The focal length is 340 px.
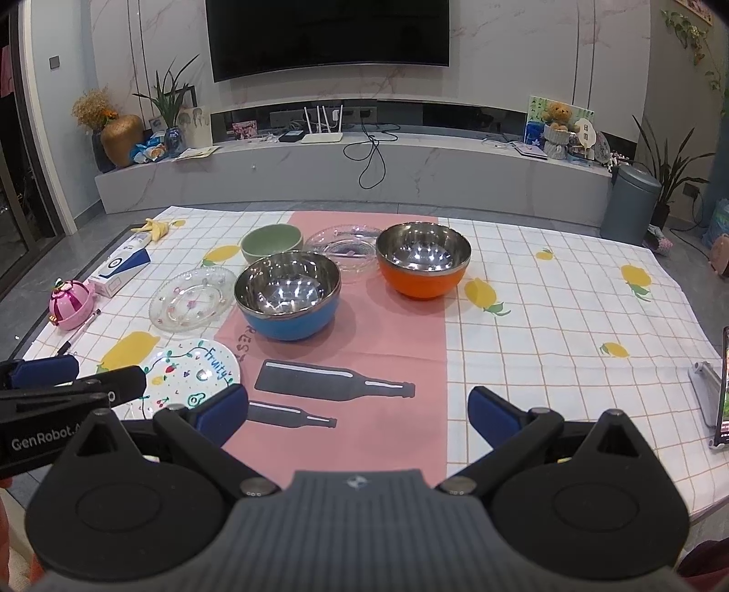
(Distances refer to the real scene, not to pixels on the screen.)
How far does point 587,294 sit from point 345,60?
1.452 metres

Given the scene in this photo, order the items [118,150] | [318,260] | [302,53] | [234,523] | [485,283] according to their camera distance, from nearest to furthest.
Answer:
[234,523], [318,260], [485,283], [302,53], [118,150]

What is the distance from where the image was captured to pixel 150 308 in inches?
17.84

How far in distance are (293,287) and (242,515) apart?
0.379 m

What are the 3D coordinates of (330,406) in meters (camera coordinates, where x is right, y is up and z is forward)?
(-0.029, -0.101, 0.338)

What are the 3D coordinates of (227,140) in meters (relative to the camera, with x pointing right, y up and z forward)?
(-0.753, 0.957, 1.698)

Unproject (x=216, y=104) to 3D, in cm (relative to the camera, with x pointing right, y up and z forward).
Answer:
(-80.1, 114.2, 156.4)

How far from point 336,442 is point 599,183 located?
1.701m

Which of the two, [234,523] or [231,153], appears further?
[231,153]

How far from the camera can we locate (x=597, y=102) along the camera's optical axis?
120.3 cm

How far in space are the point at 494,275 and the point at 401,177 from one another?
1.134 metres

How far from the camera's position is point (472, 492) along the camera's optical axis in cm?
5.5

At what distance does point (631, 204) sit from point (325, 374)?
156.6 centimetres

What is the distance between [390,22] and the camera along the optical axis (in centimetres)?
111.7

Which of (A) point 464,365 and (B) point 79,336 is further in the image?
(B) point 79,336

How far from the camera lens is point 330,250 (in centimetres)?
55.1

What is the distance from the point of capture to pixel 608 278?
0.485 metres

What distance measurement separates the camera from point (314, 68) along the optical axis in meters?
1.390

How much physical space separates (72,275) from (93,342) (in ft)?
4.707

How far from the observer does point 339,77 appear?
4.628 ft

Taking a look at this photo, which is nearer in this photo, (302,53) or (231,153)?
(302,53)

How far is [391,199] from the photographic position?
61.41 inches

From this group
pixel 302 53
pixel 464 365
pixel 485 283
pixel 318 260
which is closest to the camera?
pixel 464 365
